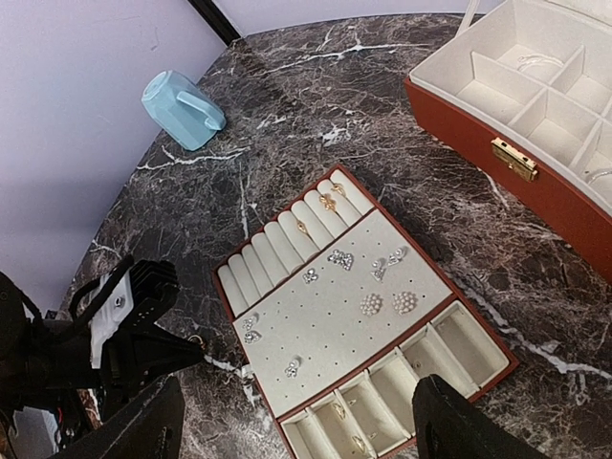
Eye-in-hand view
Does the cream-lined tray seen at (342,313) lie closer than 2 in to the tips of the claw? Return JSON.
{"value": false}

